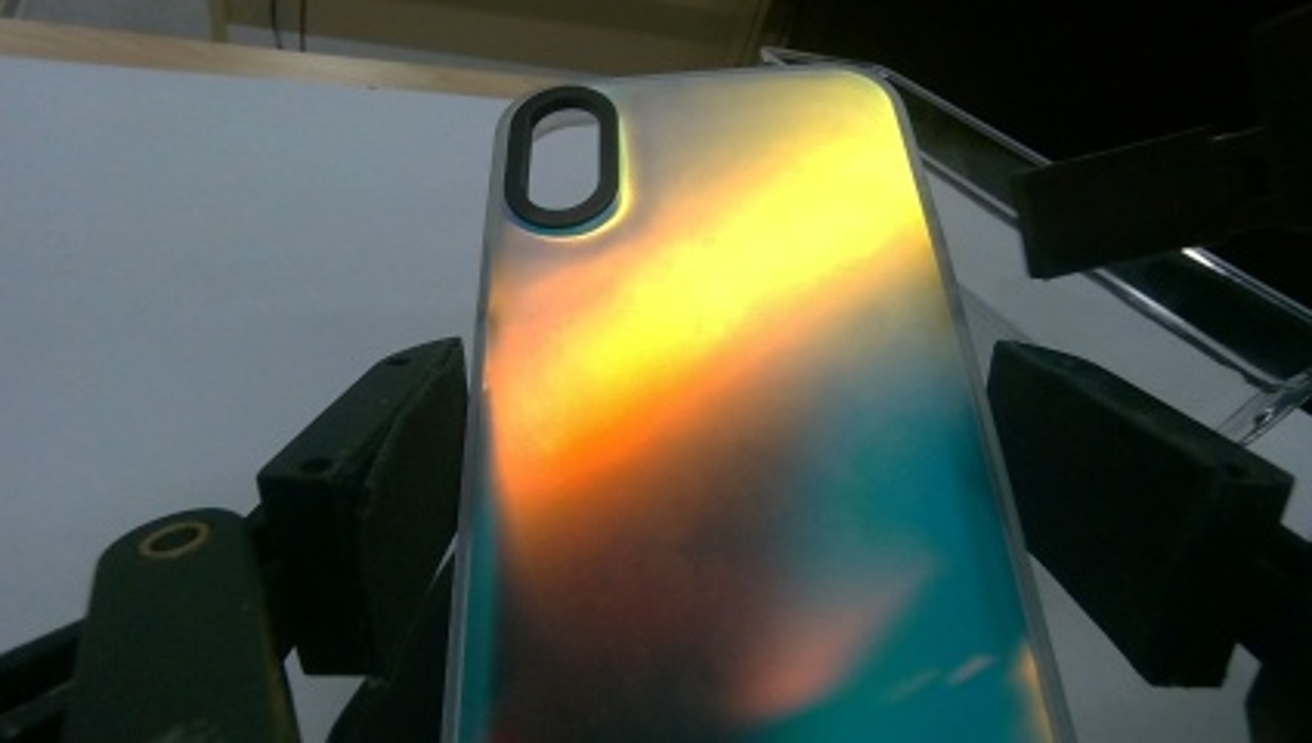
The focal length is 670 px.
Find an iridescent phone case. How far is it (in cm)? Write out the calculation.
Location: (741, 561)
Edge pixels: (478, 405), (976, 405)
Span in the image = 976 − 478 = 498 px
Physical span ≈ 6.3 cm
Distance from the camera = focal length × physical span ÷ span in the image = 670 × 6.3 ÷ 498 = 8.5 cm
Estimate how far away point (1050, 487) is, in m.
0.087
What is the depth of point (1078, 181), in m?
0.141
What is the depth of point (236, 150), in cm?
26.7
